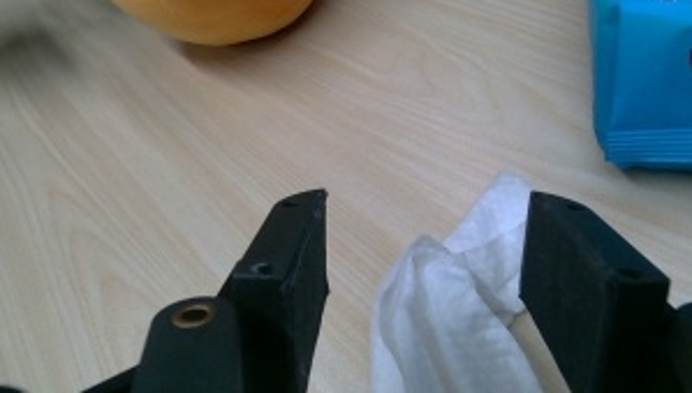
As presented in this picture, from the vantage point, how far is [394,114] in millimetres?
233

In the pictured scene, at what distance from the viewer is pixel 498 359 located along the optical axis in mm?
140

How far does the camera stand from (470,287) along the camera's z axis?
151 millimetres

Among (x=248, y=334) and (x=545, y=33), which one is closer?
(x=248, y=334)

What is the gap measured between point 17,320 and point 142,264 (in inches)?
2.37

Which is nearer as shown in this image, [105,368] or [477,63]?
[105,368]

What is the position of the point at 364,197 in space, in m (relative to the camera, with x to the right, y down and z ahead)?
(0.008, 0.000, 0.209)

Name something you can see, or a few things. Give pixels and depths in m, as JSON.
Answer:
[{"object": "crumpled wipe", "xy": [447, 354], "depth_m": 0.145}]

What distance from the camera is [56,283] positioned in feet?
0.773

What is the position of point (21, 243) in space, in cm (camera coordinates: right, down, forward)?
(-16.1, 2.4, 26.1)

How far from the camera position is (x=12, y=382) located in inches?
8.22

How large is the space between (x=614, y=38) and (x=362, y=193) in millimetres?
109

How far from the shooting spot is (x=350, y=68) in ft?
0.869

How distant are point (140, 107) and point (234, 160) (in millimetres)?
95

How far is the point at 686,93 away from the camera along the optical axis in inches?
5.58

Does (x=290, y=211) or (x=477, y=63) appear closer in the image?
(x=290, y=211)

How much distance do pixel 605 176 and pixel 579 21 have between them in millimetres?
94

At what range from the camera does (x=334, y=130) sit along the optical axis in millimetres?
240
